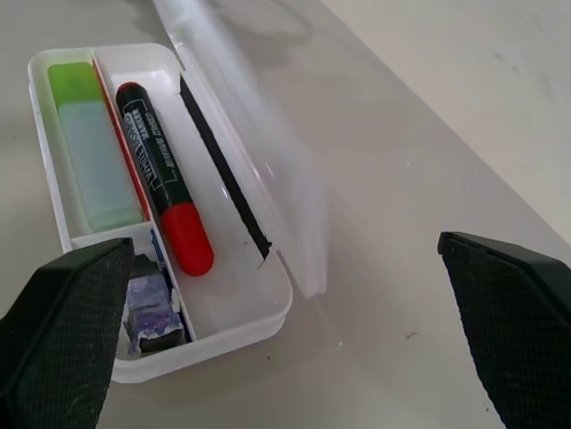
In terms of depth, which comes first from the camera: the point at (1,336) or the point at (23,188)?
the point at (1,336)
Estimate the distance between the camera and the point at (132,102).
25.3 centimetres
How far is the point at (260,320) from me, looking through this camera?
18.7 centimetres
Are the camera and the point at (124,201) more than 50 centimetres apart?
no
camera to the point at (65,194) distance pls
22.3 centimetres
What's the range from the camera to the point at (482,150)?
33.3 centimetres
